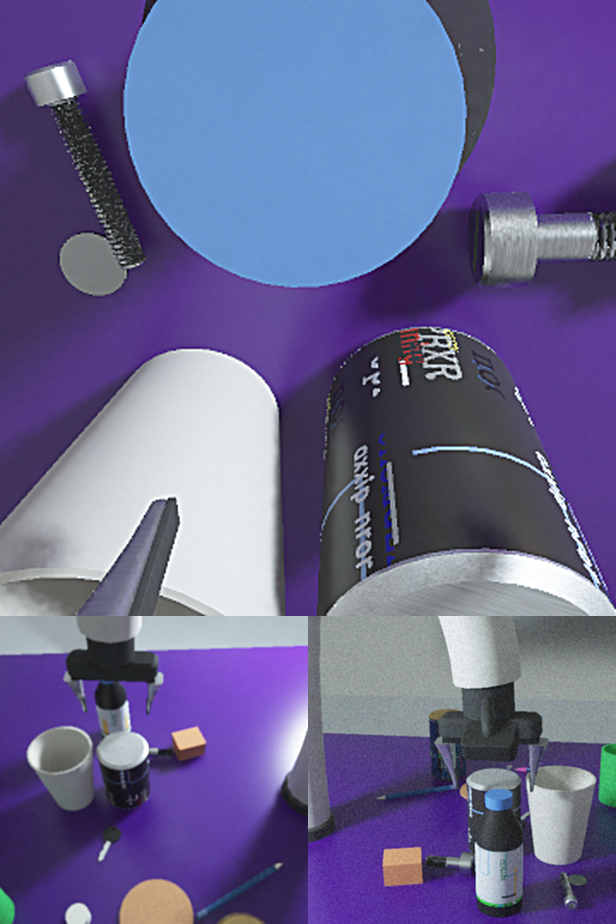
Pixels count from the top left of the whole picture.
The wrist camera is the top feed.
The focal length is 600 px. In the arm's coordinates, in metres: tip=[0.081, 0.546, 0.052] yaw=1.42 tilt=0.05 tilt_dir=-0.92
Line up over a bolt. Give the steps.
Bolt: pixel (577, 237)
Where the gripper would land: (392, 254)
Error right in the picture ~ 0.055 m
Error up in the picture ~ 0.014 m
Picture right, in the arm's axes = (cos(yaw), sin(yaw)) = (cos(1.42), sin(1.42)) = (0.150, 0.989)
Picture up, in the arm's axes = (-sin(yaw), cos(yaw)) = (-0.989, 0.150)
Move = error right * picture right + error up * picture up = 0.055 * (0.150, 0.989) + 0.014 * (-0.989, 0.150) = (-0.006, 0.056) m
Target = tip + move = (0.081, 0.546) + (-0.006, 0.056) = (0.075, 0.602) m
Distance to move = sqrt((-0.006)**2 + 0.056**2) = 0.056 m
Lined up to begin with (within 0.02 m)? 0.056 >= 0.02, so no
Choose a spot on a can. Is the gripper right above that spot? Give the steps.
Can: pixel (443, 491)
Where the gripper would land: (392, 254)
Error right in the picture ~ 0.008 m
Error up in the picture ~ -0.027 m
Picture right, in the arm's axes = (cos(yaw), sin(yaw)) = (cos(1.42), sin(1.42)) = (0.150, 0.989)
Picture up, in the arm's axes = (-sin(yaw), cos(yaw)) = (-0.989, 0.150)
Move = error right * picture right + error up * picture up = 0.008 * (0.150, 0.989) + (-0.027) * (-0.989, 0.150) = (0.028, 0.004) m
Target = tip + move = (0.081, 0.546) + (0.028, 0.004) = (0.109, 0.550) m
Distance to move = sqrt(0.028**2 + 0.004**2) = 0.028 m
Lined up (within 0.02 m)? 0.028 >= 0.02, so no
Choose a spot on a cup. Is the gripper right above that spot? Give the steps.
Cup: pixel (110, 480)
Where the gripper would land: (392, 254)
Error right in the picture ~ -0.077 m
Error up in the picture ~ -0.029 m
Picture right, in the arm's axes = (cos(yaw), sin(yaw)) = (cos(1.42), sin(1.42)) = (0.150, 0.989)
Picture up, in the arm's axes = (-sin(yaw), cos(yaw)) = (-0.989, 0.150)
Move = error right * picture right + error up * picture up = -0.077 * (0.150, 0.989) + (-0.029) * (-0.989, 0.150) = (0.017, -0.081) m
Target = tip + move = (0.081, 0.546) + (0.017, -0.081) = (0.098, 0.465) m
Distance to move = sqrt(0.017**2 + (-0.081)**2) = 0.083 m
Lined up (within 0.02 m)? 0.083 >= 0.02, so no
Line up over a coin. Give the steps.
Coin: pixel (91, 264)
Where the gripper would land: (392, 254)
Error right in the picture ~ -0.107 m
Error up in the picture ~ -0.002 m
Picture right, in the arm's axes = (cos(yaw), sin(yaw)) = (cos(1.42), sin(1.42)) = (0.150, 0.989)
Picture up, in the arm's axes = (-sin(yaw), cos(yaw)) = (-0.989, 0.150)
Move = error right * picture right + error up * picture up = -0.107 * (0.150, 0.989) + (-0.002) * (-0.989, 0.150) = (-0.014, -0.106) m
Target = tip + move = (0.081, 0.546) + (-0.014, -0.106) = (0.067, 0.440) m
Distance to move = sqrt((-0.014)**2 + (-0.106)**2) = 0.107 m
Lined up to begin with (within 0.02 m)? 0.107 >= 0.02, so no
